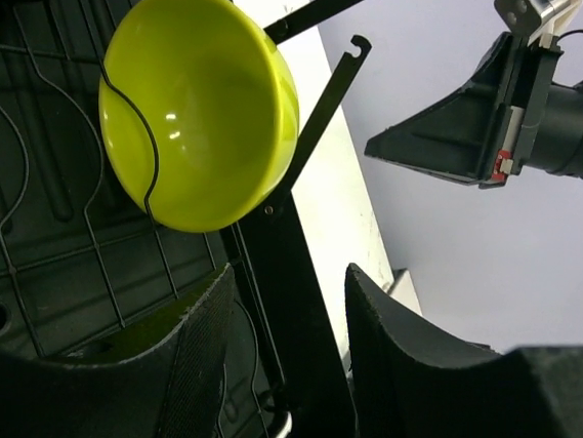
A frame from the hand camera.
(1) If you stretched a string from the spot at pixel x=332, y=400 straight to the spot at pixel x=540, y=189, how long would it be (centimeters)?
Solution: About 51.3 centimeters
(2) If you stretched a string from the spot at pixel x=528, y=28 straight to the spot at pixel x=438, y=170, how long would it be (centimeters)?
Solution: About 11.6 centimeters
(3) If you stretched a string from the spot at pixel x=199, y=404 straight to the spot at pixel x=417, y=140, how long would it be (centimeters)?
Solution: About 23.2 centimeters
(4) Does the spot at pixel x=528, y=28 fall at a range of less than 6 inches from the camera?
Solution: No
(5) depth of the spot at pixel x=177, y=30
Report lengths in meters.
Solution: About 0.199 meters
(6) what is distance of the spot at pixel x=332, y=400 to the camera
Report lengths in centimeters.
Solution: About 26.9 centimeters
